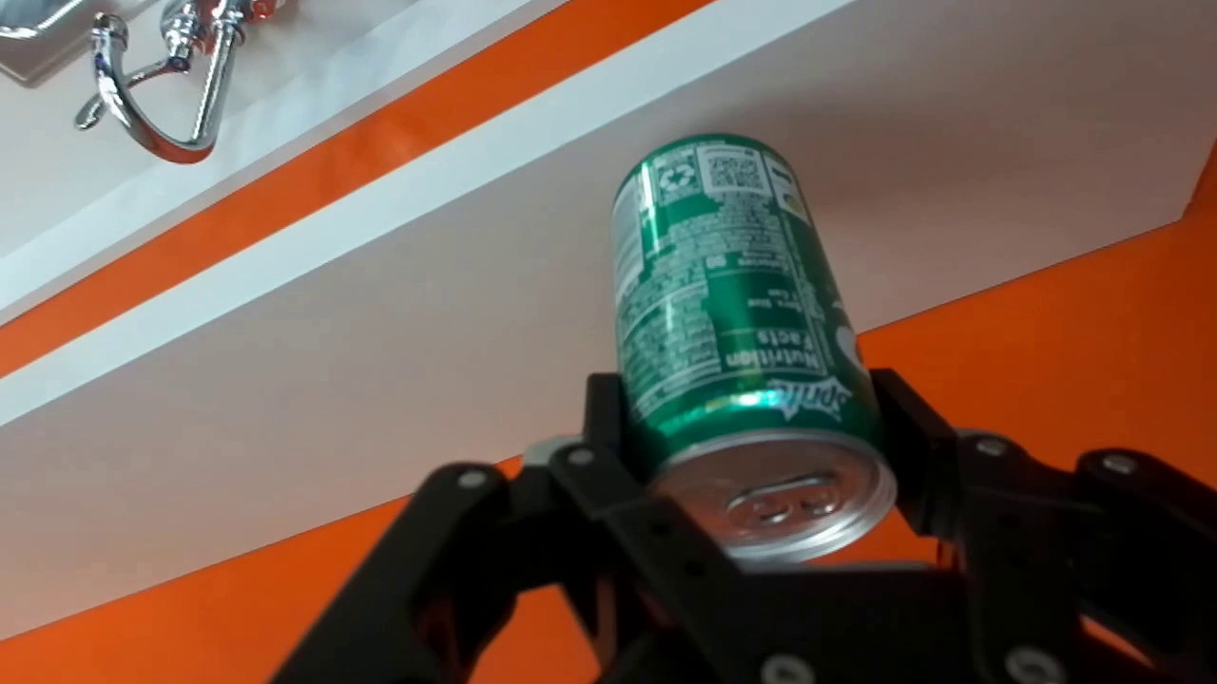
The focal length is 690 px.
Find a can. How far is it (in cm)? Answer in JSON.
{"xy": [754, 443], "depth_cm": 13.3}
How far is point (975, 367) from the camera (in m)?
0.328
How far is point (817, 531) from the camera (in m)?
0.154
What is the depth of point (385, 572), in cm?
9.4
